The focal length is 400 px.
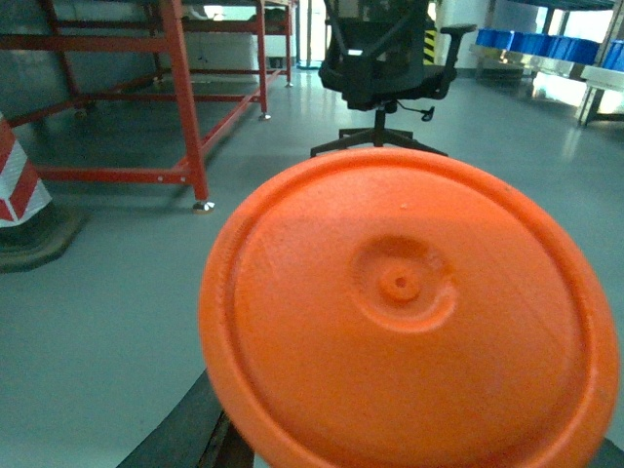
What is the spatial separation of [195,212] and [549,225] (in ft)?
4.70

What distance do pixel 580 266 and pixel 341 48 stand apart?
1587 millimetres

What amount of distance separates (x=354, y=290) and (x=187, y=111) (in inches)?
50.73

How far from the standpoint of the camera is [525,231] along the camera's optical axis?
66 mm

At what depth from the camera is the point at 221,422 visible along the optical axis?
0.07 metres

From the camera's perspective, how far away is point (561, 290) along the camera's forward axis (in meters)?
0.07

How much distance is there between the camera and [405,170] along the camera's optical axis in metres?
0.07

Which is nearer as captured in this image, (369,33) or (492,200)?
(492,200)

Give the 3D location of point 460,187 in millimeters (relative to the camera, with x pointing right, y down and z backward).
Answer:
(25, -10, -69)

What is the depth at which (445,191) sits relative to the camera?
70 mm

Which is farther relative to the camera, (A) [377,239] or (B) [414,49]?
(B) [414,49]

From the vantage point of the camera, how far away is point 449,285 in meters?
0.07

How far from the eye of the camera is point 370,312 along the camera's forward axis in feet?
0.23

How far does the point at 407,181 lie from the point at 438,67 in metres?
1.73

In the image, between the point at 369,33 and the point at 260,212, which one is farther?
the point at 369,33

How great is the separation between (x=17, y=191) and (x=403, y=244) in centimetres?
132.8

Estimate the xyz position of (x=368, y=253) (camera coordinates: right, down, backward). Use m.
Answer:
(0.009, 0.002, -0.071)

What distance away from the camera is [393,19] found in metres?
1.40

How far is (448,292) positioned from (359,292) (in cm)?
1.6

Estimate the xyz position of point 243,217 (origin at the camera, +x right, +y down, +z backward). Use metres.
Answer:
(-0.014, -0.004, -0.069)

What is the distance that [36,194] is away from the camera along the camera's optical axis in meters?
1.15
